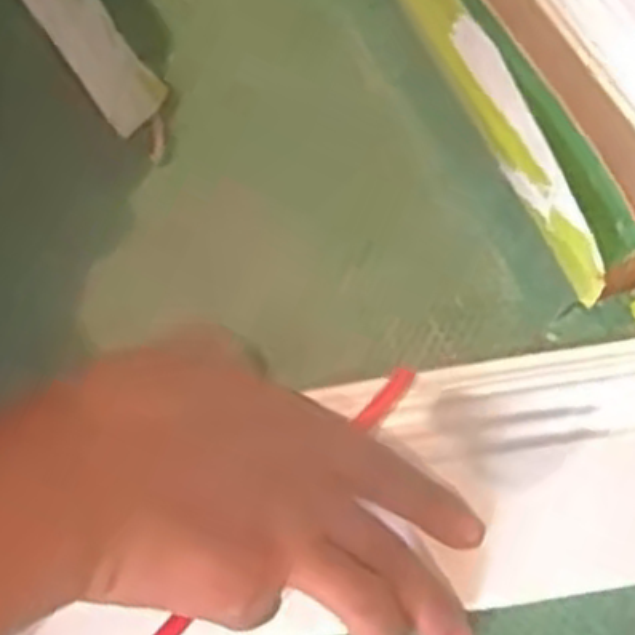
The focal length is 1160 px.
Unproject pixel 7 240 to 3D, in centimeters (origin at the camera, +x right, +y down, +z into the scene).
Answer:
(-14.1, -3.6, 54.8)

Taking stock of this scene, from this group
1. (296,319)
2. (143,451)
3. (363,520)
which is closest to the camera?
(143,451)

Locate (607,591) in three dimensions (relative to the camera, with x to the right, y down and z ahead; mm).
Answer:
(114, 107, 462)

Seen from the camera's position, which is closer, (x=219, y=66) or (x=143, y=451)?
(x=143, y=451)

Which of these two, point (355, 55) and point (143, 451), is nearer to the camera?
point (143, 451)

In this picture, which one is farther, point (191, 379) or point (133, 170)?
point (133, 170)

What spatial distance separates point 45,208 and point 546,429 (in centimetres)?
25.1

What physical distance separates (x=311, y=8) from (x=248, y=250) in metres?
0.123

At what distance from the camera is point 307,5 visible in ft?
1.808

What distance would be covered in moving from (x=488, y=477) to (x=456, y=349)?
0.058 m

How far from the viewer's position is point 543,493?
469 mm

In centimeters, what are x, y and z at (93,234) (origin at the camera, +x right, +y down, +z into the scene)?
(-10.2, -3.9, 54.4)

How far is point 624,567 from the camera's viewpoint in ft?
1.511

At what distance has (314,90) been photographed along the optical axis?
54.4 cm

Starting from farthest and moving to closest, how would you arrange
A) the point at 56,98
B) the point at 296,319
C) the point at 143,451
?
the point at 56,98
the point at 296,319
the point at 143,451

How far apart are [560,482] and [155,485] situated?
6.59 inches

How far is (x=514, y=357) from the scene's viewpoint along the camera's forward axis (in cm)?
49.4

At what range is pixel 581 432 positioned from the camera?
475mm

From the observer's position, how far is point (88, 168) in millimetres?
555

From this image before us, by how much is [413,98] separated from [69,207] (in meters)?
0.167

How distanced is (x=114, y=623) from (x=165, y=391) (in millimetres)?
121

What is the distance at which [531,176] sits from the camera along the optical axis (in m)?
0.464

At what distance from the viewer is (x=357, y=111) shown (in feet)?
1.761
